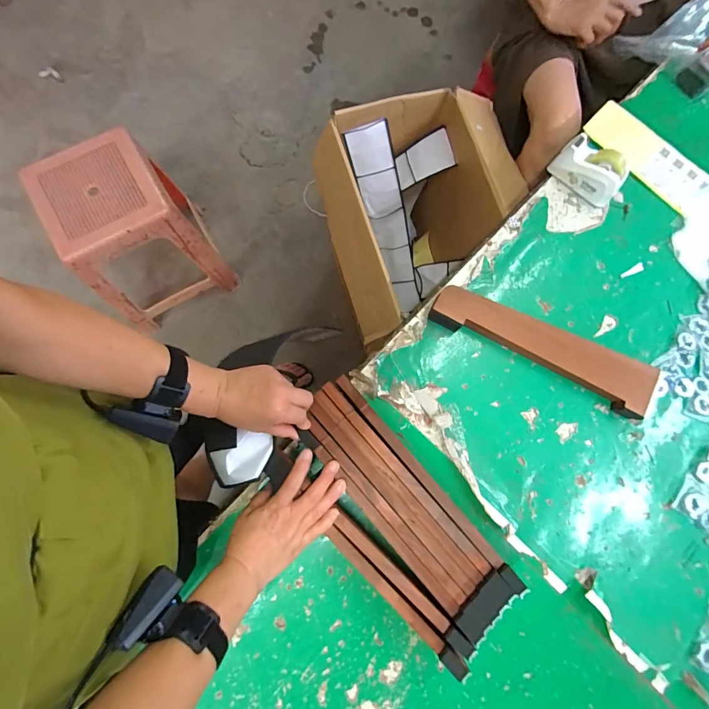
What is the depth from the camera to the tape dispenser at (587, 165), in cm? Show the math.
Opposite edges: (564, 148), (619, 190)
True span across the view ≈ 11.5 cm
Span in pixels = √((619 - 564)² + (190 - 148)²) = 69 px
Focal length ≈ 390 px
Depth = focal length × true span / span in pixels = 390 × 11.5 / 69 = 65.0 cm
